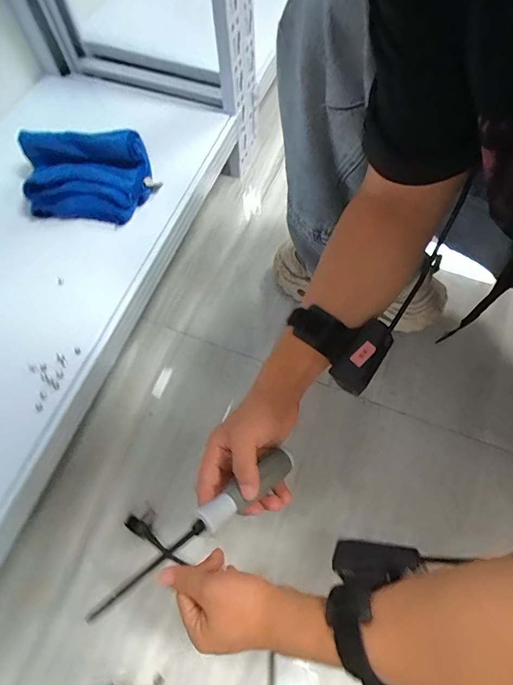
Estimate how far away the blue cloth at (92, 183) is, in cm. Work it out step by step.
Edge pixels: (27, 177), (151, 176)
Real size ≈ 18.8 cm
Apparent size = √((151 − 27)² + (177 − 176)²) = 124 px
Focal length ≈ 410 px
Distance = focal length × real size ÷ apparent size = 410 × 18.8 ÷ 124 = 62.2 cm
